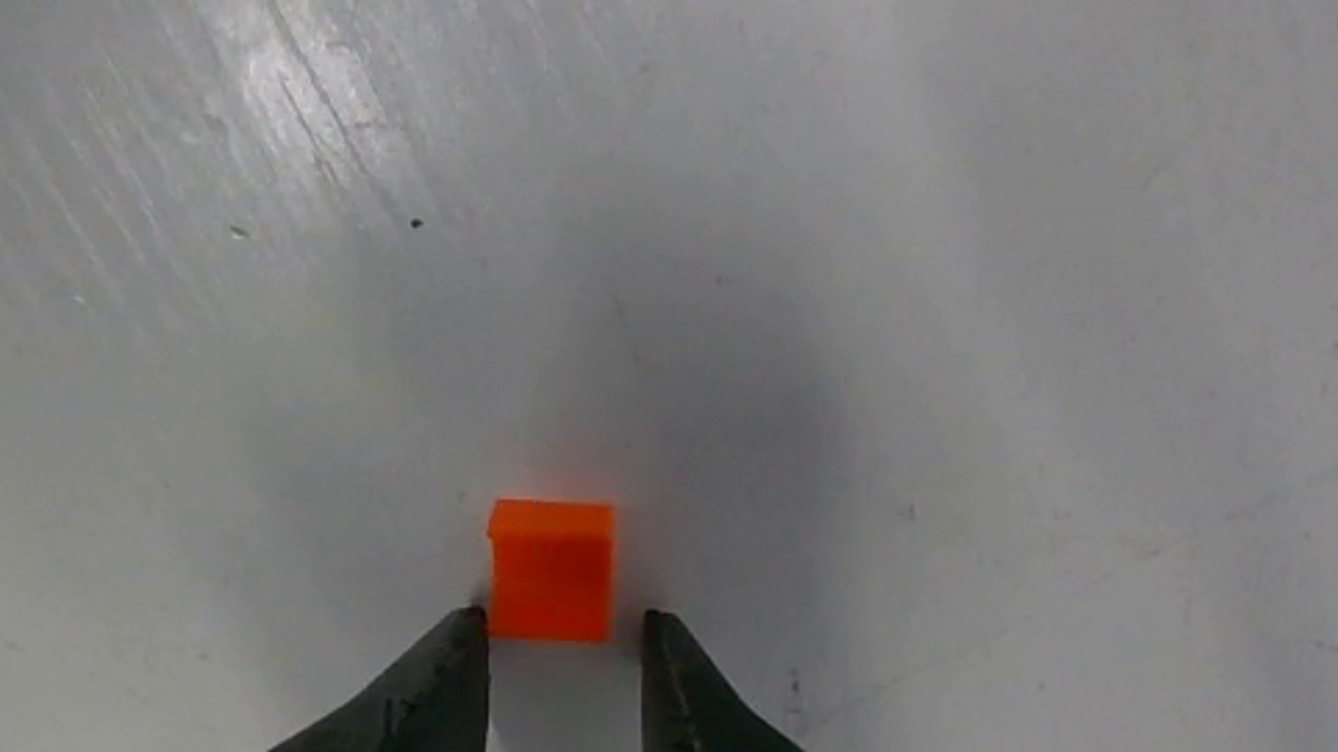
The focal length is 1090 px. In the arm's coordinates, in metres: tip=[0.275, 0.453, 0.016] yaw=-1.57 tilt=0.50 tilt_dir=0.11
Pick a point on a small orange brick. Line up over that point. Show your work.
Small orange brick: at (551, 570)
Spot straight below the gripper: (560, 637)
Gap right in the picture ≈ -0.001 m
Gap up in the picture ≈ 0.012 m
Picture right, in the arm's axes = (cos(yaw), sin(yaw)) = (cos(-1.57), sin(-1.57)) = (0.001, -1.000)
Picture up, in the arm's axes = (-sin(yaw), cos(yaw)) = (1.000, 0.001)
Move = gap right · picture right + gap up · picture up = -0.001 · (0.001, -1.000) + 0.012 · (1.000, 0.001) = (0.012, 0.001) m
Target = tip + move = (0.275, 0.453) + (0.012, 0.001) = (0.287, 0.454) m
Length of the move = √(0.012² + 0.001²) = 0.012 m
Lined up before the move (within 0.02 m)? 0.012 < 0.02, so yes
